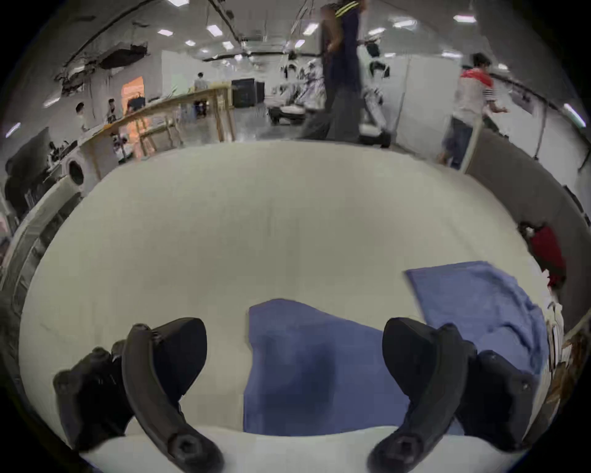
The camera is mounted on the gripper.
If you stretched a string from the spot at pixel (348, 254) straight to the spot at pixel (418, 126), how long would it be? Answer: 306.6 centimeters.
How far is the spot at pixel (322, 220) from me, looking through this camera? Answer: 28.6 centimeters.
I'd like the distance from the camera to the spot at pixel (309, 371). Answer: 12.6 centimeters.
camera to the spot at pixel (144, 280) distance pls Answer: 19.0 centimeters.
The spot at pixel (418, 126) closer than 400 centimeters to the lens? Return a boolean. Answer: True
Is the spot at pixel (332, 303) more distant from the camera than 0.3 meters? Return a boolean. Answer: False
